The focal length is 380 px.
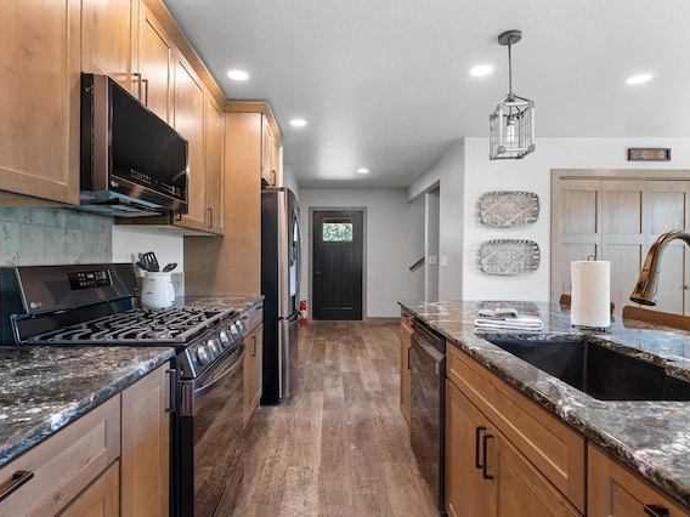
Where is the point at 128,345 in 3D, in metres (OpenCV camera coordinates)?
(-0.72, 0.29, 1.26)

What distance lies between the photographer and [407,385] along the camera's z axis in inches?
99.3

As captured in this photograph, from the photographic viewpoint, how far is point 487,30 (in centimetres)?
205

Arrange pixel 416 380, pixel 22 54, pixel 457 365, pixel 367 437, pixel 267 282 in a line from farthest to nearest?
pixel 267 282
pixel 367 437
pixel 416 380
pixel 457 365
pixel 22 54

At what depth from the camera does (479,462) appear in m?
1.25

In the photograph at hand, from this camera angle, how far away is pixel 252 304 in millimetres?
2470

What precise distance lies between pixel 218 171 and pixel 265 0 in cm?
123

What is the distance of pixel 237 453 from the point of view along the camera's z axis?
6.10 feet

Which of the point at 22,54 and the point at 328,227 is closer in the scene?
the point at 22,54

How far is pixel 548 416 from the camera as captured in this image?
2.83 ft

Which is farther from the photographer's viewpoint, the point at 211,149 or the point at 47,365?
the point at 211,149

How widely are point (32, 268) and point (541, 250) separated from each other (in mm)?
4035

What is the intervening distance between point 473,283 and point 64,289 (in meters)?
3.41

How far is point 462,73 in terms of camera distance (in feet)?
8.33

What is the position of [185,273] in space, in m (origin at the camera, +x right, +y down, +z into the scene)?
(-1.23, 0.12, 2.92)

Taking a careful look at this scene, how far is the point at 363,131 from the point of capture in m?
3.71

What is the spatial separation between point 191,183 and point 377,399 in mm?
2176

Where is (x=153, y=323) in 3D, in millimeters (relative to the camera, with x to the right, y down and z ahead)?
(-801, 272, 1584)

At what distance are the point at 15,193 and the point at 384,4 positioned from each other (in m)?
1.68

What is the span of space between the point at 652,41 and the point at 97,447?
312cm

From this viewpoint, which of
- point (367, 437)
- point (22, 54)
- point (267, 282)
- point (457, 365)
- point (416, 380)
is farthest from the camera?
point (267, 282)

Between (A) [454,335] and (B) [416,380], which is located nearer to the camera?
(A) [454,335]

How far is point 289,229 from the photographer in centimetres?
313
